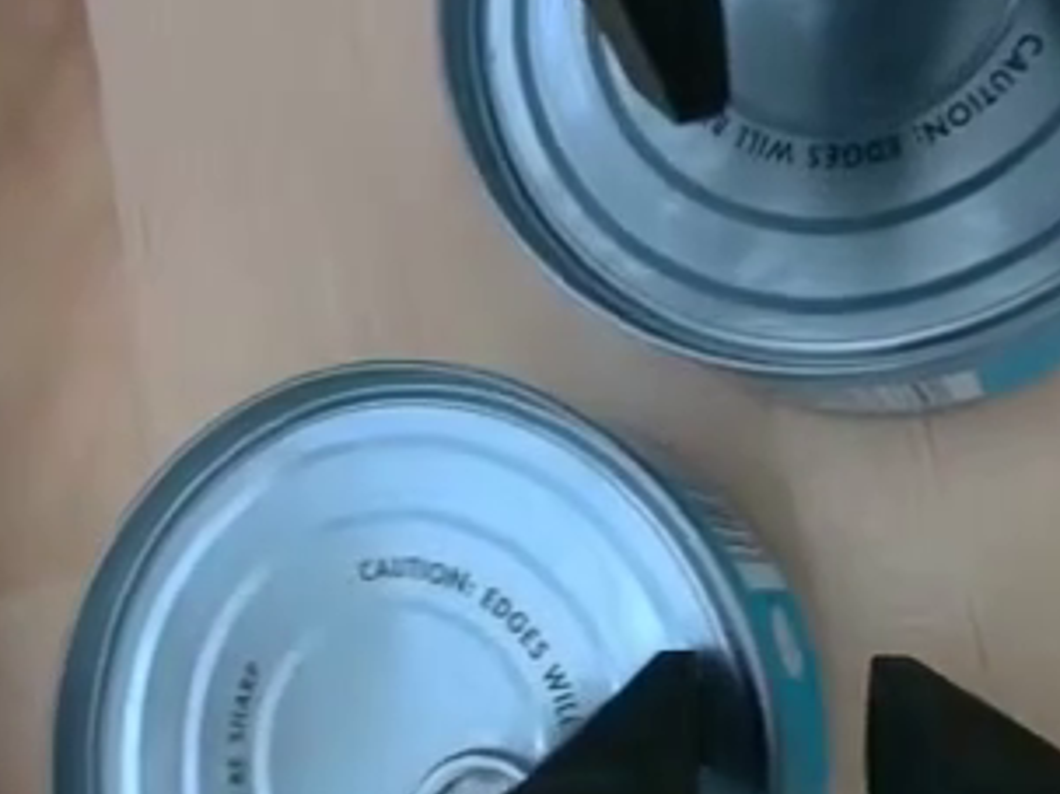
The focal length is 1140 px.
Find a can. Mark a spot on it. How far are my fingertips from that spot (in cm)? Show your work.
Where the fingertips would meet: at (790, 703), depth ≈ 11.0 cm
Can: at (407, 564), depth ≈ 11.2 cm
Forward = object depth - fingertip depth = 11.2 - 11.0 = 0.2 cm
Right of the fingertips ≈ -3.7 cm
Down from the fingertips ≈ -1.3 cm
Total distance = sqrt(forward^2 + right^2 + down^2) = sqrt(0.2^2 + (-3.7)^2 + (-1.3)^2) = 3.9 cm
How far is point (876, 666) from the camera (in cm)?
10.4
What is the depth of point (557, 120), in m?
0.11
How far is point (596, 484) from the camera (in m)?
0.11
